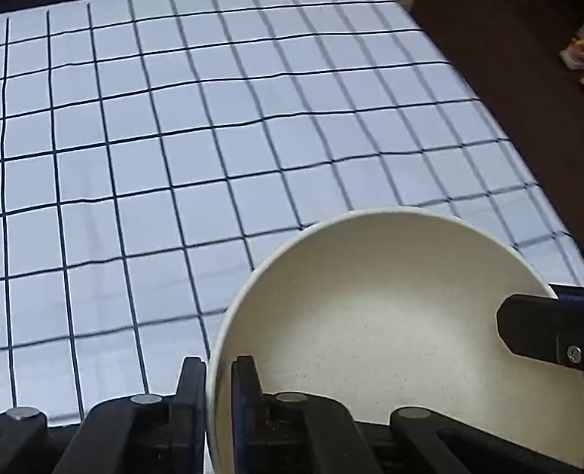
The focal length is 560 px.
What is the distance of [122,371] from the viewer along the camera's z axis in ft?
0.983

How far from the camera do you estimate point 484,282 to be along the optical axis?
0.586ft

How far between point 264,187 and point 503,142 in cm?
21.3

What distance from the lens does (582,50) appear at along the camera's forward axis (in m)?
1.761

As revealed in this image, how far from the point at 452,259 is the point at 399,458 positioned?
9.8 cm

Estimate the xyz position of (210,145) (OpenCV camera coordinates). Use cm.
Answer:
(-5.7, -6.5, 39.4)

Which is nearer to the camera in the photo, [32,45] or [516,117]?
[32,45]

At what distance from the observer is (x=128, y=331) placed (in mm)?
313

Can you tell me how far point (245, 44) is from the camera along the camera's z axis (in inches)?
18.07

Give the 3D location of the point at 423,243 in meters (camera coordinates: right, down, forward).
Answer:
(0.042, 0.002, 0.179)

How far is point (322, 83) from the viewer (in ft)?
1.466

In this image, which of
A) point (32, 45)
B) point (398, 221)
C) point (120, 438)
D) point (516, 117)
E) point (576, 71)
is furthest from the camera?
point (576, 71)

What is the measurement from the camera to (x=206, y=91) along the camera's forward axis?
16.59 inches

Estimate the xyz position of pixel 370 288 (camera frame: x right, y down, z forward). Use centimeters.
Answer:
(2.6, 1.7, 18.3)

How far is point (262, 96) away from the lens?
42.7 centimetres

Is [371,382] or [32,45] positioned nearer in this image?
[371,382]

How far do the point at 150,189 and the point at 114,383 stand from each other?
0.134m

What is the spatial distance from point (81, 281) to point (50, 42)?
0.769ft

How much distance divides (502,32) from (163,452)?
208.2 cm

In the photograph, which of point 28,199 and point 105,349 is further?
point 28,199

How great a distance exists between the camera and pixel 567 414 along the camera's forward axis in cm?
16.0

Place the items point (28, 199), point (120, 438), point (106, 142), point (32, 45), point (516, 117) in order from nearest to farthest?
point (120, 438), point (28, 199), point (106, 142), point (32, 45), point (516, 117)

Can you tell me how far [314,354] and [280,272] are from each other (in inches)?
1.16
